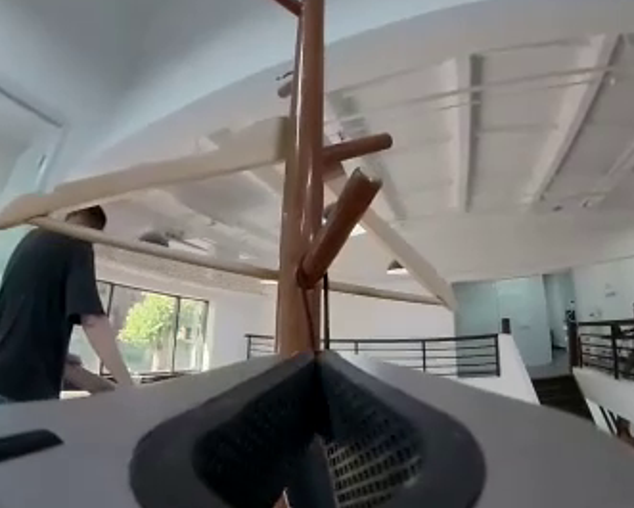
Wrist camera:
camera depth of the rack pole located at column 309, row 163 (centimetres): 23
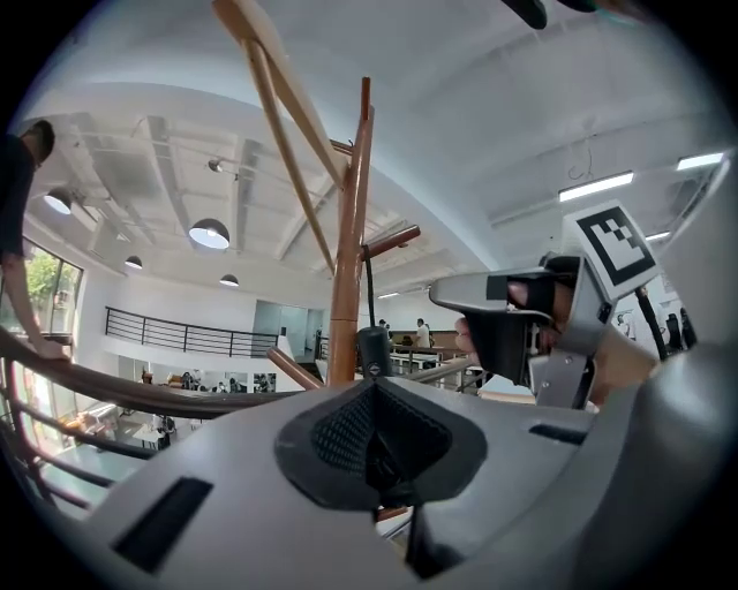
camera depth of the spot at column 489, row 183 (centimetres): 228
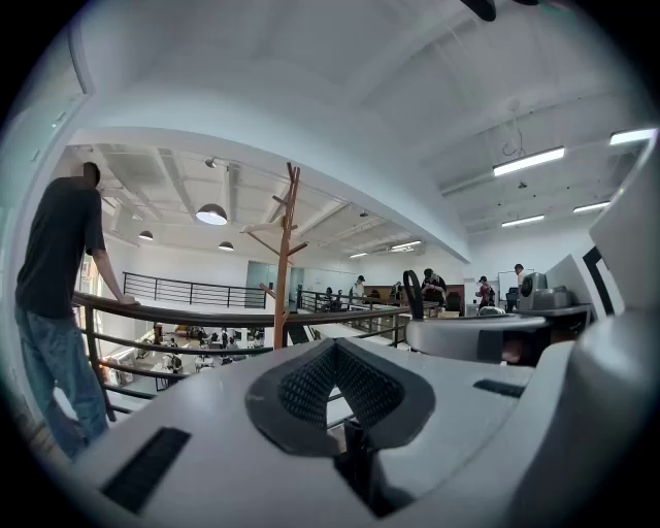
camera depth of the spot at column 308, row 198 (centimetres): 429
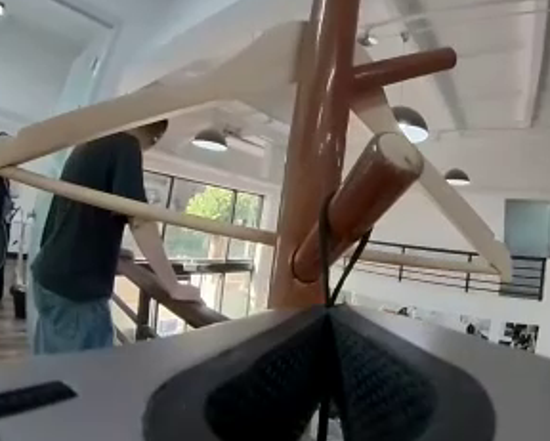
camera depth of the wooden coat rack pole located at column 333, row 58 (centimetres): 14
